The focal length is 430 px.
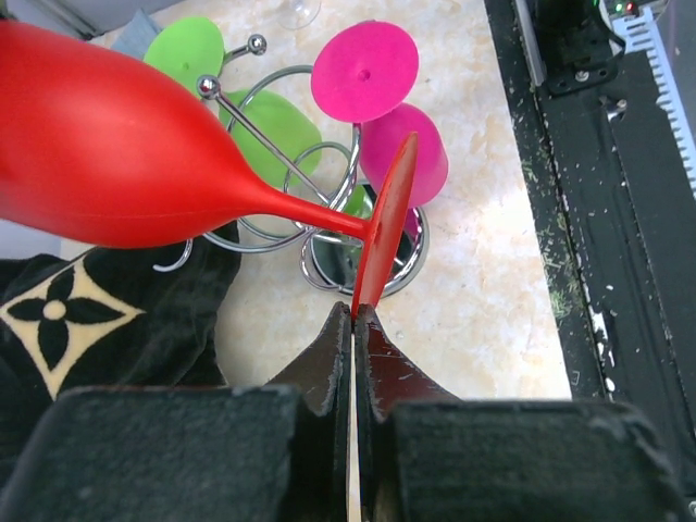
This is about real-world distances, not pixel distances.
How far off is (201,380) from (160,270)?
0.12 meters

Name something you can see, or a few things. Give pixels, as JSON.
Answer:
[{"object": "silver wire rack", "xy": [353, 163]}, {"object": "clear glass", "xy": [296, 12]}]

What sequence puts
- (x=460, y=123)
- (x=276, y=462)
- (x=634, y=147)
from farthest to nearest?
(x=460, y=123) → (x=634, y=147) → (x=276, y=462)

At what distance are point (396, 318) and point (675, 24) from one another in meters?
0.43

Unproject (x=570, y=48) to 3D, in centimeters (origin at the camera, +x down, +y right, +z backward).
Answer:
(-23.7, 24.1, -46.8)

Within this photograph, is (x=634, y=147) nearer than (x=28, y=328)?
No

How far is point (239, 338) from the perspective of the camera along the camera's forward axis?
548 mm

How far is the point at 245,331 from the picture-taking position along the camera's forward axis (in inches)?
21.55

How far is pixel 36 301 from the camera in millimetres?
408

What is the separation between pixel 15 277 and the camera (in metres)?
0.50

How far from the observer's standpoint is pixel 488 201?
48.1 centimetres

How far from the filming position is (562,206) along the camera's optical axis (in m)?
0.46

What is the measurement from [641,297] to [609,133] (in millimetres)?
176

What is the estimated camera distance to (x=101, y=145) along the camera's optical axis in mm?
126

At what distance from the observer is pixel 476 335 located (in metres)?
0.46

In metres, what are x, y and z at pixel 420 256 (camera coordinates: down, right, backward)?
(-0.006, 0.075, -0.481)

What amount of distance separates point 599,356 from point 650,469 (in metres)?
0.45

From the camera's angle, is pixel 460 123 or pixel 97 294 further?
pixel 460 123
